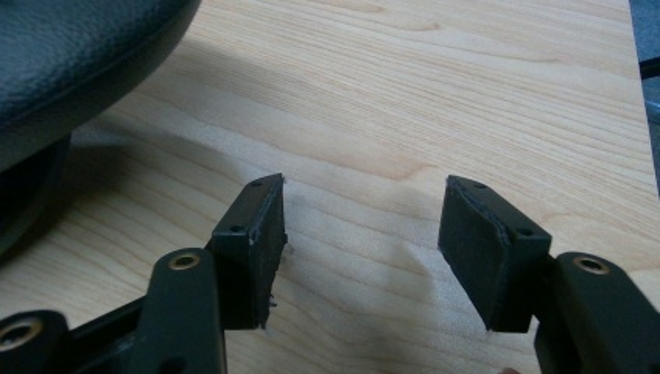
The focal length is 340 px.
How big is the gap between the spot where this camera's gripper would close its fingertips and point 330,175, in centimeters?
2.6

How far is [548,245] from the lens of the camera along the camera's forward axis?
67mm

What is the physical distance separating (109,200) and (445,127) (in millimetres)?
140

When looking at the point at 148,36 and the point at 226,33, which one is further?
the point at 226,33

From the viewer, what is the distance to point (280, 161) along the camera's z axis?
0.136 meters

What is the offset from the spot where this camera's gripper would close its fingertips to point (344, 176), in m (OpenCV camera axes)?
(-0.003, -0.010, 0.022)

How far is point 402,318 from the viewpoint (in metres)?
0.109

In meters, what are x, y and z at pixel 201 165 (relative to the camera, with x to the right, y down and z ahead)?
(-0.050, -0.008, 0.132)

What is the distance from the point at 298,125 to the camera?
0.480ft

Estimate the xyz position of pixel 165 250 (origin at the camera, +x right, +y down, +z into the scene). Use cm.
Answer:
(-5.5, 2.1, 11.4)

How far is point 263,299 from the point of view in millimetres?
76

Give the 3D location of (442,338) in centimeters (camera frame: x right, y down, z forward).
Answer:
(3.6, 4.8, 10.7)

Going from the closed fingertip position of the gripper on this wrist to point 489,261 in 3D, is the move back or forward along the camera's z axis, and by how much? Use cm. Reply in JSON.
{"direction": "back", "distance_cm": 3.9}

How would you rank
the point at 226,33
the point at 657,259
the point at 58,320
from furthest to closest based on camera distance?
the point at 226,33
the point at 657,259
the point at 58,320

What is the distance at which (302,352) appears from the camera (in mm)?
102

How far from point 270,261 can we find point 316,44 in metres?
0.131

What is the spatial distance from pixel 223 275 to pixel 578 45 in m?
0.230

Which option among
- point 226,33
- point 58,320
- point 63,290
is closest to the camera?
point 58,320

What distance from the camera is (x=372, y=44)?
0.179 m

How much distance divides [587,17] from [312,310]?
0.798ft

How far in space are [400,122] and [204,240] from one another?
96mm

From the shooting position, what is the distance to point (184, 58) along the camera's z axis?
0.161 m

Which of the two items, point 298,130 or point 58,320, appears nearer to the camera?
point 58,320

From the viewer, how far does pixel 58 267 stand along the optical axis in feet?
0.355

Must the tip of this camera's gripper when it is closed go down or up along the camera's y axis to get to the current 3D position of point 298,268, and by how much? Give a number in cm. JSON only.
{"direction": "down", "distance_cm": 2.1}

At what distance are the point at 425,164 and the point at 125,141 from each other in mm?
122

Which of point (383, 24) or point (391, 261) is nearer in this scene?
point (391, 261)
